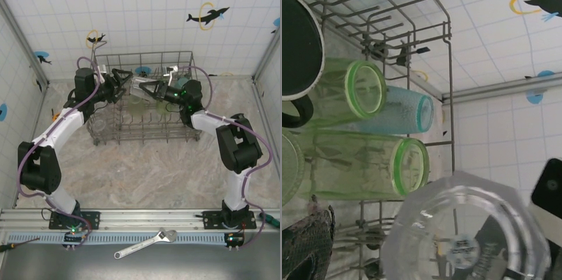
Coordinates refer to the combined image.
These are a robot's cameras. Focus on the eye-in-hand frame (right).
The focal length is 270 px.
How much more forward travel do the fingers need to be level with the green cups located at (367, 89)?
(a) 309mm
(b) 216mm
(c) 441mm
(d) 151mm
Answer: b
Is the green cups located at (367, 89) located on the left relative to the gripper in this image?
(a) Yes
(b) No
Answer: a
